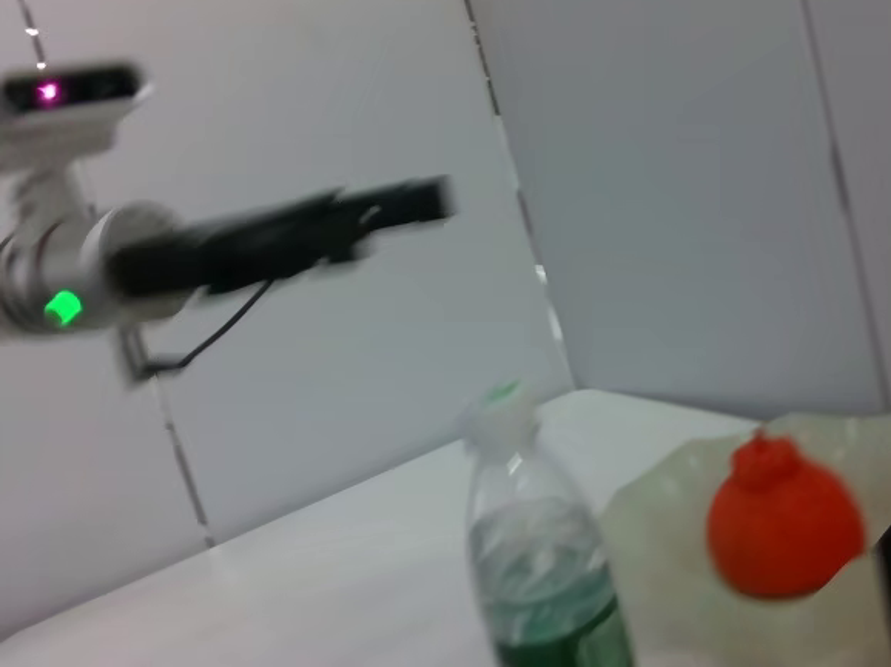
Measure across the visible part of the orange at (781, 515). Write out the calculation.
Actual span ≈ 8.2 cm
Endpoints: (717, 570), (833, 473)
Apparent span = √((833 - 717)² + (570 - 473)²) = 151 px
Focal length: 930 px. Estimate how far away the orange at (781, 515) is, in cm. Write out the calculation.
Depth = focal length × actual span / apparent span = 930 × 8.2 / 151 = 50.5 cm
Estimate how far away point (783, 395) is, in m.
0.748
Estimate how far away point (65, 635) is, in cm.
74.3
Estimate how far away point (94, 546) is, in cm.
81.9
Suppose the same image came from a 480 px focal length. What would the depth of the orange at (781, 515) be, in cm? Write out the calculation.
Depth = focal length × actual span / apparent span = 480 × 8.2 / 151 = 26.1 cm
